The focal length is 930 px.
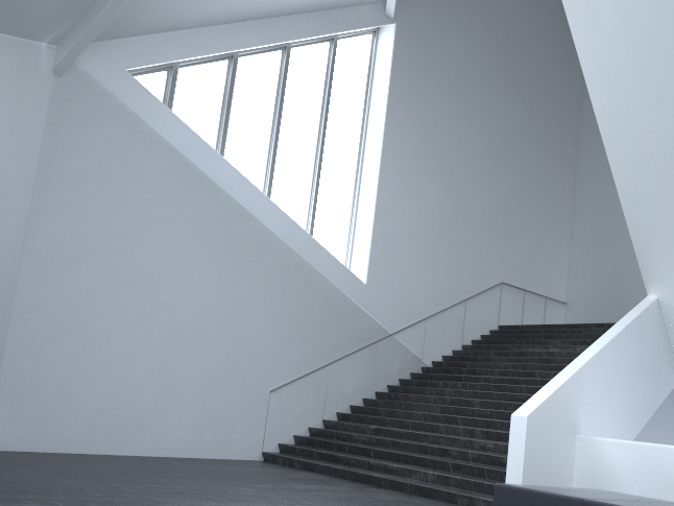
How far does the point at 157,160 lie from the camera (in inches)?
617

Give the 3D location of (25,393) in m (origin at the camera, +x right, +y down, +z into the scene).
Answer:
(-4.52, 2.05, 13.91)

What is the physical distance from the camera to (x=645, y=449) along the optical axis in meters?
12.0

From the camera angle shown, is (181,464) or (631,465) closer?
(631,465)

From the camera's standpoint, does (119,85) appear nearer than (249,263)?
Yes

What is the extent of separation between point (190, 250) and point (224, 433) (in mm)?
3307

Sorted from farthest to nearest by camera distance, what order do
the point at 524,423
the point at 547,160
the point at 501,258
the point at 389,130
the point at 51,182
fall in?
1. the point at 547,160
2. the point at 501,258
3. the point at 389,130
4. the point at 51,182
5. the point at 524,423

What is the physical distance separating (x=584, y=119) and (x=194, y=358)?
50.0 ft

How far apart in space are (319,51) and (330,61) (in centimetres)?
30

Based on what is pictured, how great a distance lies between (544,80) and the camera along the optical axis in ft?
82.5

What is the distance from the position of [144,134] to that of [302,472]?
6.15 m

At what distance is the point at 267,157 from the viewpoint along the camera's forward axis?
60.0 ft

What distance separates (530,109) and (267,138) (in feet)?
30.1

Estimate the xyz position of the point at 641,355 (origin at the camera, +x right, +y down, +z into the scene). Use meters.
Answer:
(5.28, 1.78, 15.71)

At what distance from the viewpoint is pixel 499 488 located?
873cm

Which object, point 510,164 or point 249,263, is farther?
point 510,164

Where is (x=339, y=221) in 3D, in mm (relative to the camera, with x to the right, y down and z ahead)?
(65, -670, 19833)

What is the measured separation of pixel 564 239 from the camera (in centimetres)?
2580

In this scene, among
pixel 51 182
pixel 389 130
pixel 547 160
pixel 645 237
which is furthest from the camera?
pixel 547 160

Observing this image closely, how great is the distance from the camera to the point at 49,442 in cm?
1416

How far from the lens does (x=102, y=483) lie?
10.6 meters

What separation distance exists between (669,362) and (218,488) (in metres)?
9.78

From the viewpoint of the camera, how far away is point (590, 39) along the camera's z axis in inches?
519
